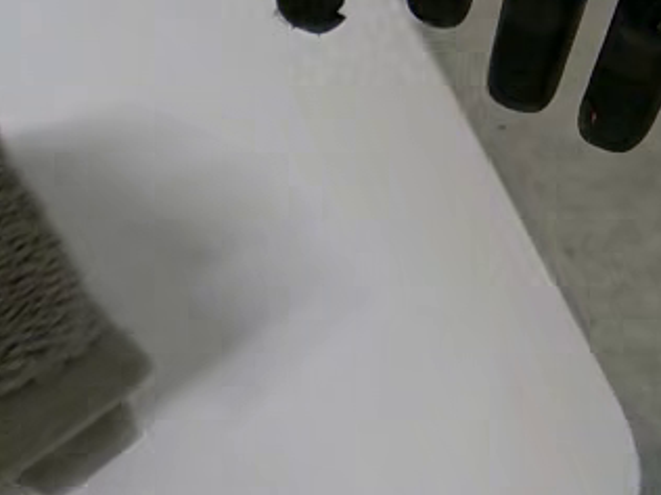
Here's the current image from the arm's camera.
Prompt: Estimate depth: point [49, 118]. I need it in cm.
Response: 24.7

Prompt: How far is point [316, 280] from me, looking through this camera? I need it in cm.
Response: 32.4

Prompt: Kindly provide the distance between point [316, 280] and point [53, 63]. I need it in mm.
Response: 126

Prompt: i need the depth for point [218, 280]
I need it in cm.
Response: 27.5

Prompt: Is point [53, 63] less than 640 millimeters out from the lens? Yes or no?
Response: Yes.

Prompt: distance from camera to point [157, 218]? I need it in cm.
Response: 26.5

